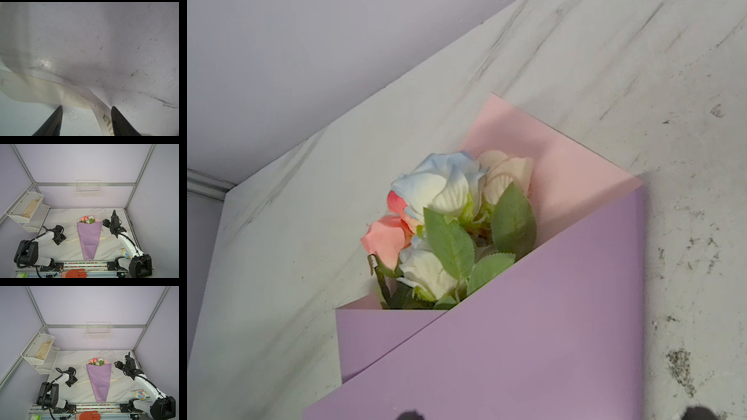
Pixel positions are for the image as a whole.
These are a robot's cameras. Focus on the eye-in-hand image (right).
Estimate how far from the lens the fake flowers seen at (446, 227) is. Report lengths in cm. Roughly 30.6 centimetres.
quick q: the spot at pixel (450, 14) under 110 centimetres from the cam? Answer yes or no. Yes.
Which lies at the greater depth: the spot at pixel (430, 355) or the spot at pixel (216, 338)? The spot at pixel (216, 338).
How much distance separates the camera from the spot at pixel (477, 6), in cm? Roughly 47.7 centimetres.
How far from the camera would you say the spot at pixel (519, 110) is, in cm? Roughly 39.4 centimetres.
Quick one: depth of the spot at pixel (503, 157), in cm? Roughly 33.6 centimetres.
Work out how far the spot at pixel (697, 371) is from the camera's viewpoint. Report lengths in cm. Roughly 22.8 centimetres.
